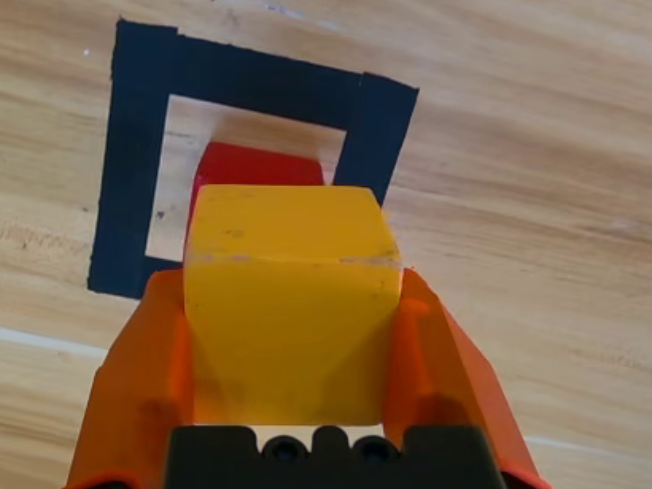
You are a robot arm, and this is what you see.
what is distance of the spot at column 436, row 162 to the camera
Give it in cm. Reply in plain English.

Maybe 22.5 cm.

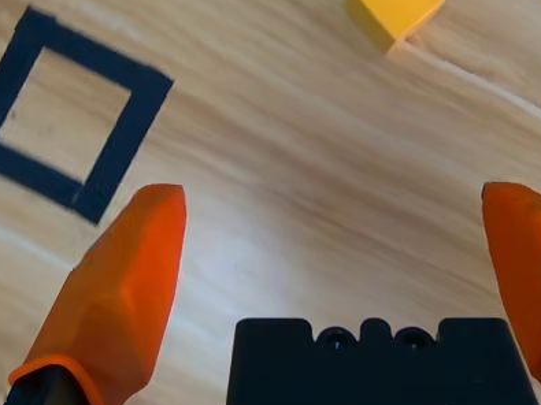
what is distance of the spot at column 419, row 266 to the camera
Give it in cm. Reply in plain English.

Maybe 32.8 cm.

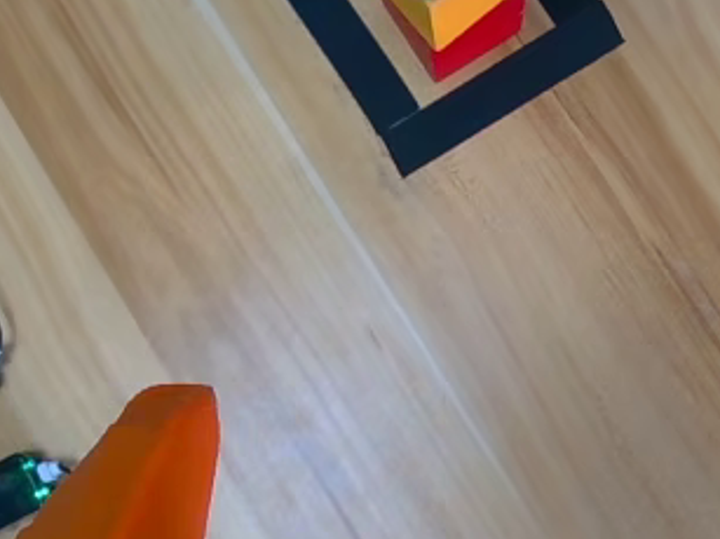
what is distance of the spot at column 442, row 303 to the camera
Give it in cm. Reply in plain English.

Maybe 35.7 cm.

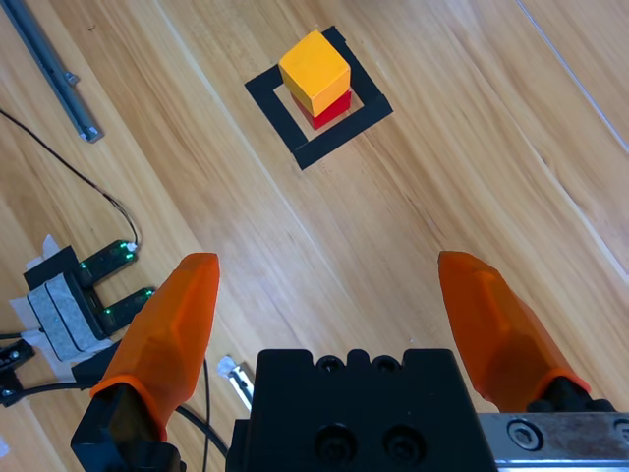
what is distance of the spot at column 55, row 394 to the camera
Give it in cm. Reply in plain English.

Maybe 36.5 cm.

